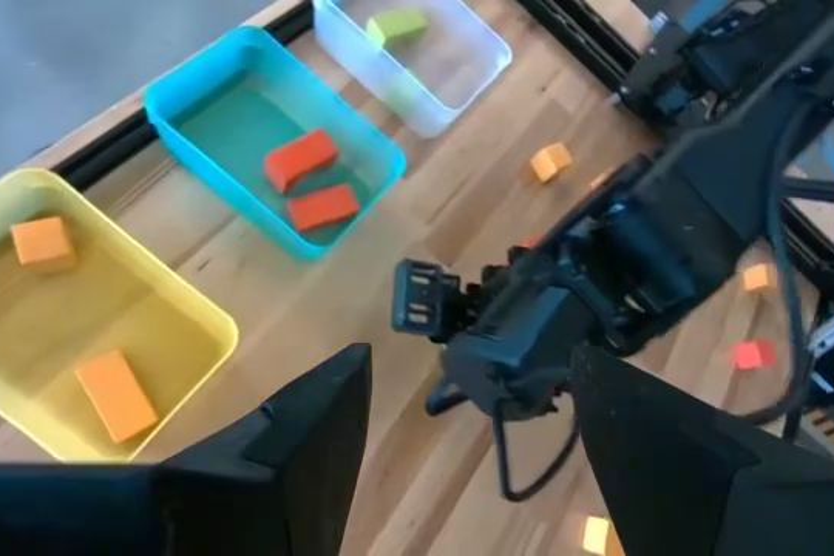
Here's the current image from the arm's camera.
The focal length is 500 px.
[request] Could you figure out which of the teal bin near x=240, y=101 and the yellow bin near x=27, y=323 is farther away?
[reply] the teal bin
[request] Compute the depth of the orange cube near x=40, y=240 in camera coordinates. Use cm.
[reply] 35.1 centimeters
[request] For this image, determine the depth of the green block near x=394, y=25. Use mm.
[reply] 537 millimeters
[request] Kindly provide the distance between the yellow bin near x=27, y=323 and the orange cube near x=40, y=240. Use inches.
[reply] 2.5 inches
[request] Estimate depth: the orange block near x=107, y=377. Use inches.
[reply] 13.9 inches
